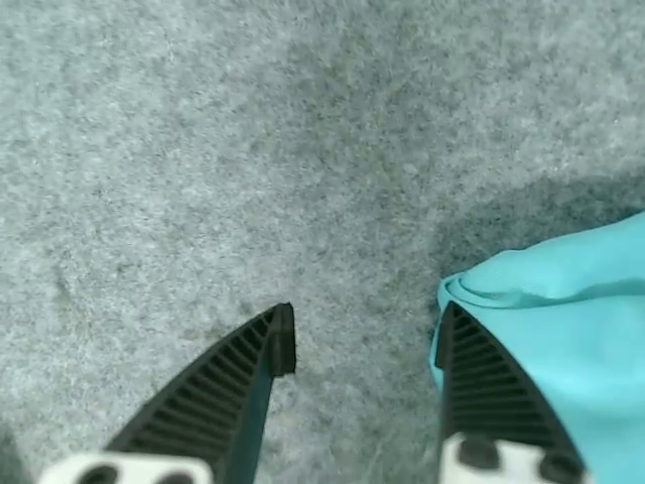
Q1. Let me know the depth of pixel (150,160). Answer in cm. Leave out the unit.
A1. 19.5

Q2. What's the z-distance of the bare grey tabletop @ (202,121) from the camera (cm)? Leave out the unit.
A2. 19.3

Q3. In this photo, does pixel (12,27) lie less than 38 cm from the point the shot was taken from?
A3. yep

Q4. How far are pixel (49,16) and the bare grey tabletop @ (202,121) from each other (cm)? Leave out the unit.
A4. 7.4

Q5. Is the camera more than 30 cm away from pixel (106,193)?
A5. nope

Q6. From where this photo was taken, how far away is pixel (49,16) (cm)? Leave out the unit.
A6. 18.6

